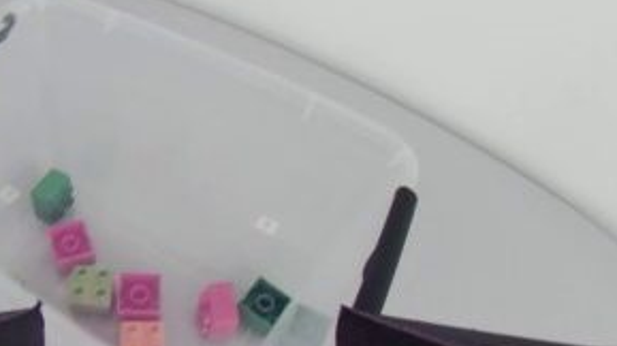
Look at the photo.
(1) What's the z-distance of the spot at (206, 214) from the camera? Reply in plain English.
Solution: The spot at (206, 214) has a depth from the camera of 35.5cm.
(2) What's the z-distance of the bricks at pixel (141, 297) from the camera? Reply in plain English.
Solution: The bricks at pixel (141, 297) has a depth from the camera of 32.4cm.
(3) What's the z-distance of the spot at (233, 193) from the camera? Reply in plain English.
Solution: The spot at (233, 193) has a depth from the camera of 32.9cm.
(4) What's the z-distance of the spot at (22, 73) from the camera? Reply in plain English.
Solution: The spot at (22, 73) has a depth from the camera of 29.8cm.
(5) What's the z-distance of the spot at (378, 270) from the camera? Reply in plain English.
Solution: The spot at (378, 270) has a depth from the camera of 20.4cm.
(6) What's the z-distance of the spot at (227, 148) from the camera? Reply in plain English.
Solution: The spot at (227, 148) has a depth from the camera of 31.0cm.
